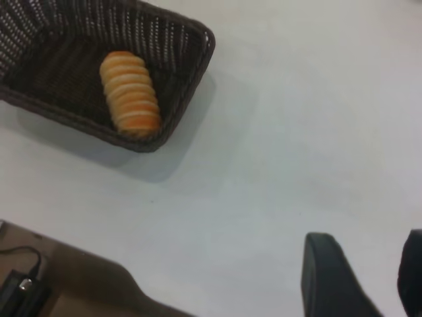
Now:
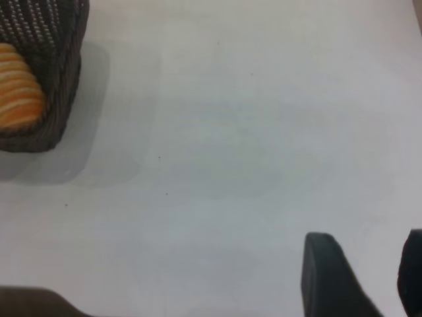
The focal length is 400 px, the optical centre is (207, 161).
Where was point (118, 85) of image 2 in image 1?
[217, 111]
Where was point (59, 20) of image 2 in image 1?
[186, 49]
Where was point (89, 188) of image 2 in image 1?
[173, 193]
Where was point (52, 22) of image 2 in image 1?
[180, 49]
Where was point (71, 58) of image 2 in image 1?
[190, 88]
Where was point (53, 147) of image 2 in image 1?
[154, 151]
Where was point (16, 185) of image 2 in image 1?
[118, 175]
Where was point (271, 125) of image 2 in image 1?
[342, 180]
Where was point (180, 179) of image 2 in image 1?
[249, 207]
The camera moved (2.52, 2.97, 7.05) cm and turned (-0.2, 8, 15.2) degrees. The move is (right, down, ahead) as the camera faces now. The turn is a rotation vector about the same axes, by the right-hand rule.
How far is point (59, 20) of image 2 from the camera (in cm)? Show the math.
In image 1: (186, 49)
Lens distortion: small
Without the rotation = (186, 49) rotated by (0.2, -8, -15.2) degrees = (100, 62)
Disparity in y = 62 - 20 = 42 px
Pixels from centre = 62 - 161 = -99 px
Depth = (focal length * move down - pixels from centre * move ahead) / disparity = (400 * 2.97 - (-99) * 7.05) / 42 = (1188 - (-697.95)) / 42 = 1885.95 / 42 = 44.9 cm
